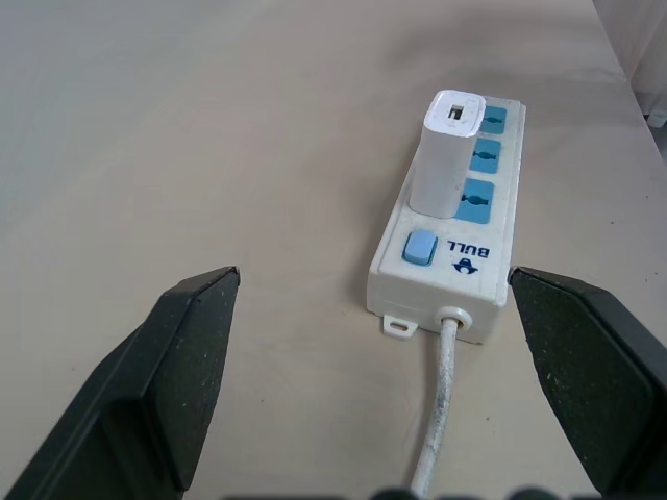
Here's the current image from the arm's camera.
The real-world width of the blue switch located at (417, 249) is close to 1.2 cm.
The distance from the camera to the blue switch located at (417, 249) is 17.3 cm.
